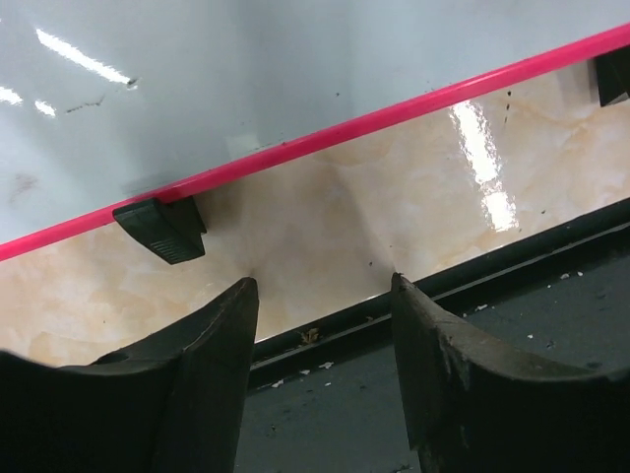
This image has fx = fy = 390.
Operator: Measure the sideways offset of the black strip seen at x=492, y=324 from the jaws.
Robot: The horizontal offset in the image from the tool tip to the black strip seen at x=492, y=324 is 2.7 in right.
